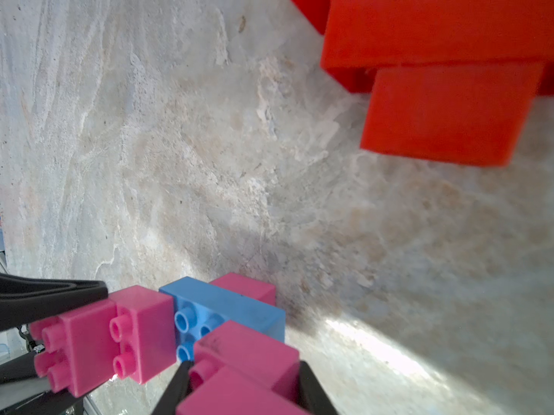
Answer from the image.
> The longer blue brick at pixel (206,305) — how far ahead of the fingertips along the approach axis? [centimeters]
2.4 cm or so.
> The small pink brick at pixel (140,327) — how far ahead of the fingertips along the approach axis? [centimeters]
1.6 cm or so.
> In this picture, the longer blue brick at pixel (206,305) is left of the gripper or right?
For the longer blue brick at pixel (206,305), it's left.
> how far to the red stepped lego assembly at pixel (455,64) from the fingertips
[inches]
Roughly 4.1 in.
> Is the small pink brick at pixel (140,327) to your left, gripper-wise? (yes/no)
yes
